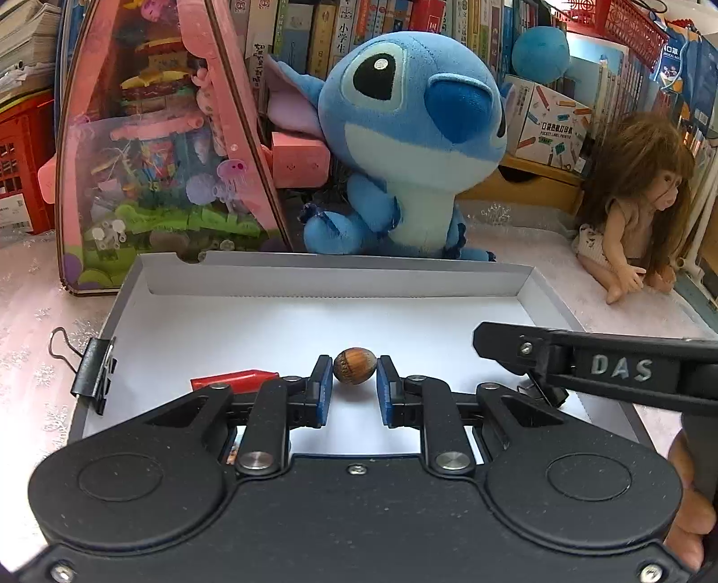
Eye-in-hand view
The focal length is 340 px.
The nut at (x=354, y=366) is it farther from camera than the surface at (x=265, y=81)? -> No.
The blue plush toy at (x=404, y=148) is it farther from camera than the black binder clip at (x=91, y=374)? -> Yes.
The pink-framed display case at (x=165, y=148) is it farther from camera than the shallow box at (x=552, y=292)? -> No.
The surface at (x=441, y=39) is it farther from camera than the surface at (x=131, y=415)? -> Yes.
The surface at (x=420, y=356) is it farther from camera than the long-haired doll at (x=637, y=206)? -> No.
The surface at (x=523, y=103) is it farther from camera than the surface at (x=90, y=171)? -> Yes.
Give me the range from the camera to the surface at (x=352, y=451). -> Approximately 148 millimetres.
